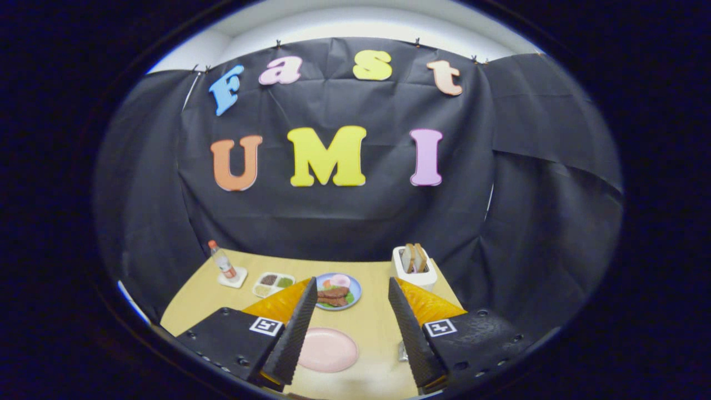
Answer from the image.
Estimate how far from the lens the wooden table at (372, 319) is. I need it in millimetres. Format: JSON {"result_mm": 457}
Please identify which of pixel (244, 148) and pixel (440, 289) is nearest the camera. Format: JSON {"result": "pixel (440, 289)"}
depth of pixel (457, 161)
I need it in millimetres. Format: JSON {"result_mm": 763}
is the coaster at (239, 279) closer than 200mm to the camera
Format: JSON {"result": false}
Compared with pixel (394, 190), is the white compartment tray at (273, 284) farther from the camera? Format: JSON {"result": false}
